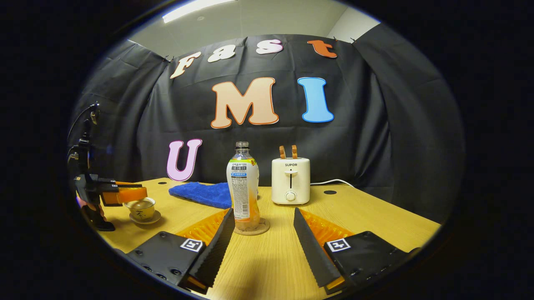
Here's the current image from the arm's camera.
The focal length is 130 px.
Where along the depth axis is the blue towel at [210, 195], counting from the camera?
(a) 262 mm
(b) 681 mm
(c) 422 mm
(c)
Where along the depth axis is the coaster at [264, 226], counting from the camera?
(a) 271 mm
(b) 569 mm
(a)
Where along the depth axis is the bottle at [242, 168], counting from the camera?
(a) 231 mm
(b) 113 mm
(a)
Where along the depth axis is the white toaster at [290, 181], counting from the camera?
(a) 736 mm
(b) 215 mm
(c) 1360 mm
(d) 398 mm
(d)
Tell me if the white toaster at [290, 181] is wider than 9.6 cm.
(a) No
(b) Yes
(b)
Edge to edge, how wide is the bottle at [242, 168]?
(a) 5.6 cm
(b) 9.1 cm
(a)
